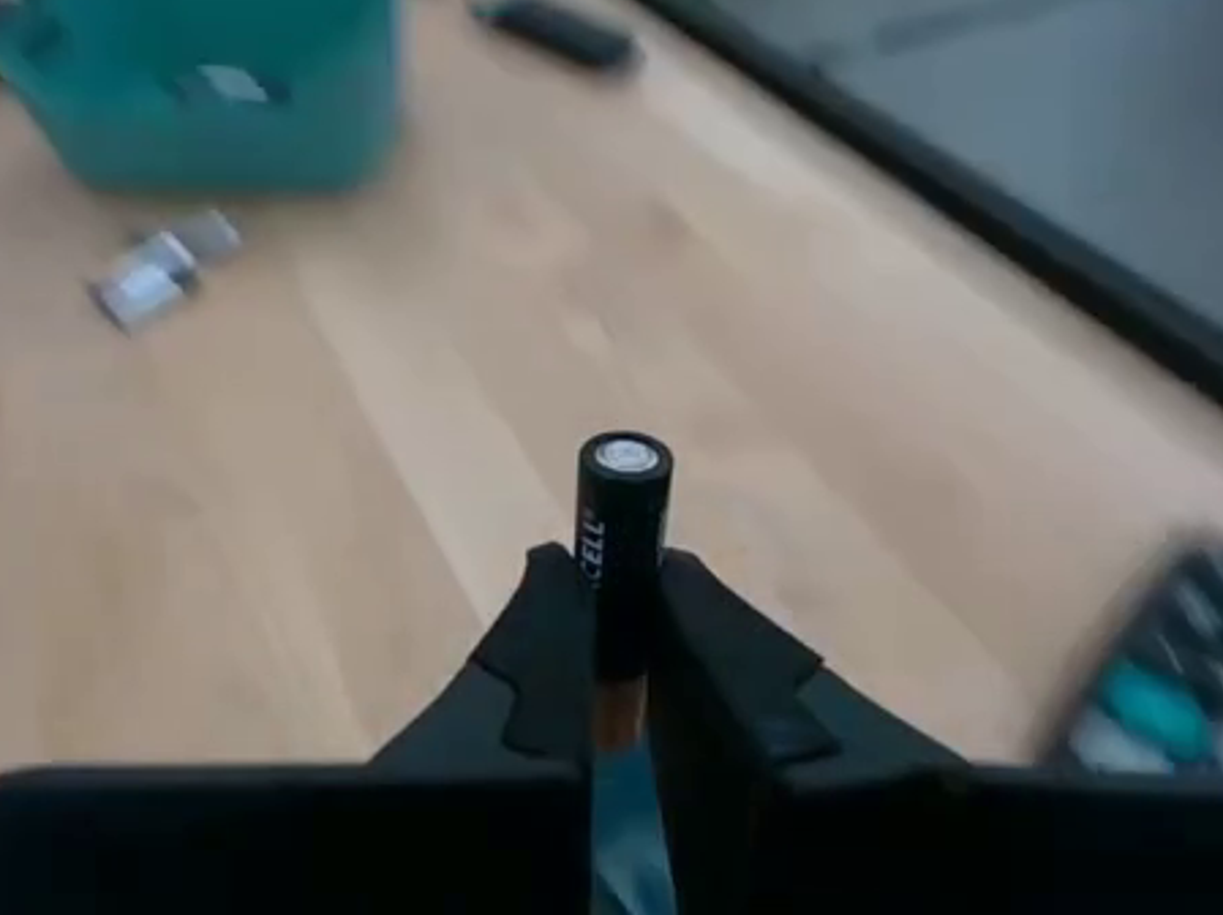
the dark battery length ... 3 cm
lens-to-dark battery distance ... 10 cm
